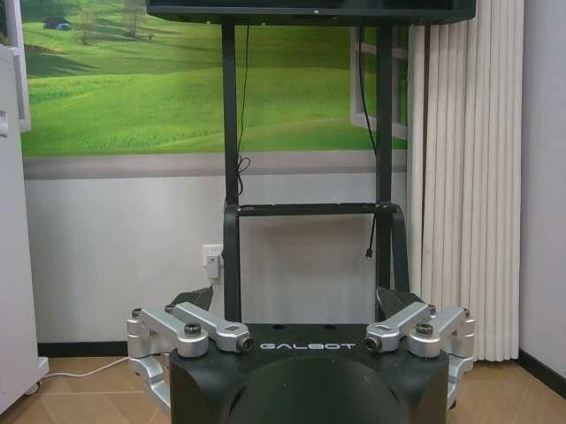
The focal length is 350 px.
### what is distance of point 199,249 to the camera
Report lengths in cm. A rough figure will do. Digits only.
131

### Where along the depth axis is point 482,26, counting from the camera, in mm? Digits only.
1108

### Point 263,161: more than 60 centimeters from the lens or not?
Yes.

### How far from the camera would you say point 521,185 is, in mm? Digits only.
1177

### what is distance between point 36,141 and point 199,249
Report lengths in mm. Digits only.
709

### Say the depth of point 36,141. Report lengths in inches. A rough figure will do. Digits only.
49

